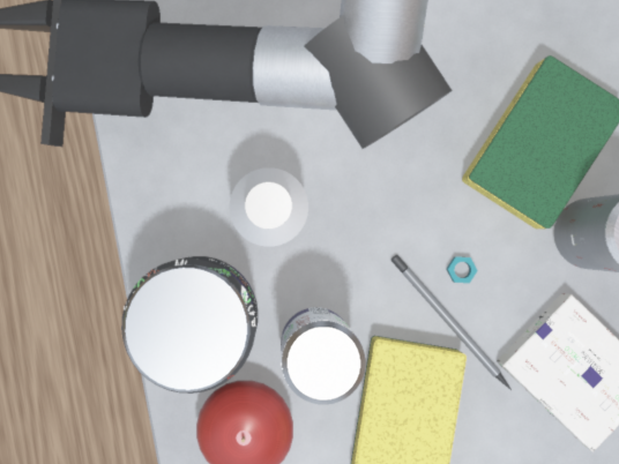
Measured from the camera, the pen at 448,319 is 31.5 inches away.
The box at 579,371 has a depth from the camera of 30.8 inches.
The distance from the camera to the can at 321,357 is 26.4 inches.
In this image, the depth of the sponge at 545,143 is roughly 30.4 inches.
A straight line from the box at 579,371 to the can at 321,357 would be 8.6 inches long.
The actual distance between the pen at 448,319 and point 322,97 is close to 9.4 inches.
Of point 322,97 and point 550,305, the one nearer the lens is point 322,97.
